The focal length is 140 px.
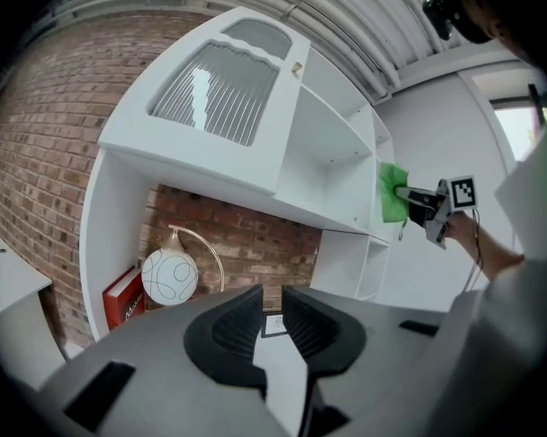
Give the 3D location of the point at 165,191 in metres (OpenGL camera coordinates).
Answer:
(-0.369, 0.091, -0.389)

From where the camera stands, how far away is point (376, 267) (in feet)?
1.890

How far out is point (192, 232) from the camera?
0.284 metres

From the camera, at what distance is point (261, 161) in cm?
20.9

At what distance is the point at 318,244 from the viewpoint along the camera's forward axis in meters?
0.729

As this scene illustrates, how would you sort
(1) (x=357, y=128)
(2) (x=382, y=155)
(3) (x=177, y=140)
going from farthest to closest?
(2) (x=382, y=155) → (1) (x=357, y=128) → (3) (x=177, y=140)

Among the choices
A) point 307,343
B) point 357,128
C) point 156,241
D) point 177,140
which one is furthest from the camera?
point 357,128

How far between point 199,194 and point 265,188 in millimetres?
345

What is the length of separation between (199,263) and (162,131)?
443mm

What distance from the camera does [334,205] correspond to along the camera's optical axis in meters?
0.578

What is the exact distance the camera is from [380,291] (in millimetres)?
549

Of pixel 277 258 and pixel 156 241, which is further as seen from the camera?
pixel 277 258

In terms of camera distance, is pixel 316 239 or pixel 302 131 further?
pixel 316 239

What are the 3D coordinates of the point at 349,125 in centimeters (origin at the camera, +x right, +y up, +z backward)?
(25.3, 31.0, -36.6)

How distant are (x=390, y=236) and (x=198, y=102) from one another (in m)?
0.867

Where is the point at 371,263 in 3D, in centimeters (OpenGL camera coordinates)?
(51.1, -23.8, -60.5)

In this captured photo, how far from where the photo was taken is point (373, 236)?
1.479 feet

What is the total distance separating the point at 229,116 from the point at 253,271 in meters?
0.539

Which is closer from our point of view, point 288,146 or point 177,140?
point 177,140

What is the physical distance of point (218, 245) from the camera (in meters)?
0.485

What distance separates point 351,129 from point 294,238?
0.510 m

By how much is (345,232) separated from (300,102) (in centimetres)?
48.8

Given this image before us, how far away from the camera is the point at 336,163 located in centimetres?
59.4
